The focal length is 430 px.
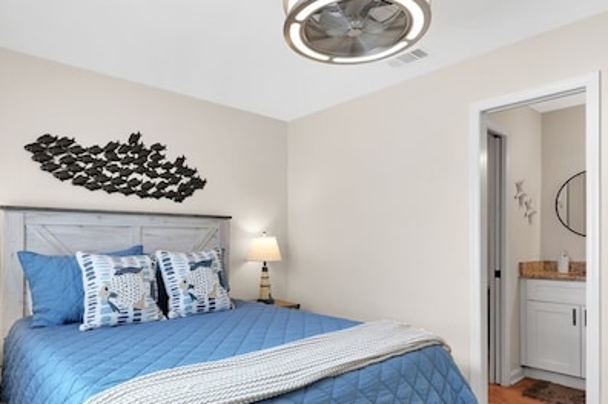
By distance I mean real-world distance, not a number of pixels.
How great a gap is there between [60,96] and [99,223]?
3.01ft

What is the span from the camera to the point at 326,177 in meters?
4.01

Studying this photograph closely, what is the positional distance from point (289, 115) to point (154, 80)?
1.39 m

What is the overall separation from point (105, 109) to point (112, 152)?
319 millimetres

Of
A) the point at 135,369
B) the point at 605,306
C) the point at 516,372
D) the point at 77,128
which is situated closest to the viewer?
the point at 135,369

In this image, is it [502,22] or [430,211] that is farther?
[430,211]

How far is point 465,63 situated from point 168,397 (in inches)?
111

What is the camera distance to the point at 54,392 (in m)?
1.48

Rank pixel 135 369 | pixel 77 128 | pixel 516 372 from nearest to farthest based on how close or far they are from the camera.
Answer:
pixel 135 369 → pixel 77 128 → pixel 516 372

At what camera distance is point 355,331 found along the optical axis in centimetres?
211

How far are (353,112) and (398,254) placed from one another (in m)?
1.29

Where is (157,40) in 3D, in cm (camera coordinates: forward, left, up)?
(270, 92, 99)

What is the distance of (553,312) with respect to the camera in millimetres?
3650

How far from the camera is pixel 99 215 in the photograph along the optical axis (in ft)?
9.86

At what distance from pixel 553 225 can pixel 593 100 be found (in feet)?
6.72

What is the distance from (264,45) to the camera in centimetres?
282

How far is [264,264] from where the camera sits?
4.00 meters

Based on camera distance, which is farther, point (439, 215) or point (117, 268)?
point (439, 215)

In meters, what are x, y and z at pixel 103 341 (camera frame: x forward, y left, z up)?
(1.94, 0.96, -0.67)

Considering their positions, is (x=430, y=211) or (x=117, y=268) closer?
(x=117, y=268)

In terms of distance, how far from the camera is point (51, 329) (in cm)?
223

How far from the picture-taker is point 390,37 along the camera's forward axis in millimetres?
1950

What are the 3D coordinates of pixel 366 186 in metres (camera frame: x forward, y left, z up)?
(3.64, -0.51, 0.12)
